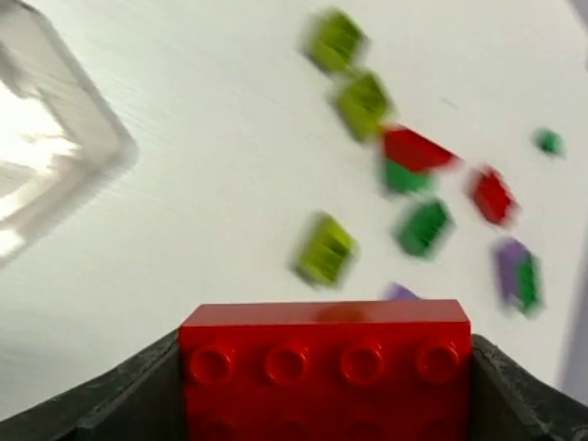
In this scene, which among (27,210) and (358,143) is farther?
(358,143)

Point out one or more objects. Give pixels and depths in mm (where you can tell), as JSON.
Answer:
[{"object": "clear tray", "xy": [20, 140]}, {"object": "loose legos", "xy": [422, 227], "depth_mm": 510}, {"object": "red brick", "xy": [325, 379], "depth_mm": 130}]

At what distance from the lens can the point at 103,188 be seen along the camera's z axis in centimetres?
34.6

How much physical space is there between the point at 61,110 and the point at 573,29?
0.63m

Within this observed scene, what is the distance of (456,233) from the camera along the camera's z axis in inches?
22.58

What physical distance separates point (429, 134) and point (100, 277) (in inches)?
12.66

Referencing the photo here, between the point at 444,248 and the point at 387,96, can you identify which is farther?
the point at 444,248

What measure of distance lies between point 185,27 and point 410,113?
0.22 metres

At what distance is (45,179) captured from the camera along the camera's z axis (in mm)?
326

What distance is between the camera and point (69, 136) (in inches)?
13.10

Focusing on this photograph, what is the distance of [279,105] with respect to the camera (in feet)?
1.39

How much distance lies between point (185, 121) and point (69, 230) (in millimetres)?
97

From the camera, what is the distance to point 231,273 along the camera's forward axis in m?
0.41

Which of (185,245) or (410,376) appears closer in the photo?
(410,376)

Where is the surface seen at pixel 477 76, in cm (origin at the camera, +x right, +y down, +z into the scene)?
(18.2, -14.2, 58.1)

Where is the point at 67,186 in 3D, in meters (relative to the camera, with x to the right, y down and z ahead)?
(-0.122, -0.017, 0.334)

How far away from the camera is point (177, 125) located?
0.38m

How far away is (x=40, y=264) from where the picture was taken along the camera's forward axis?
326mm
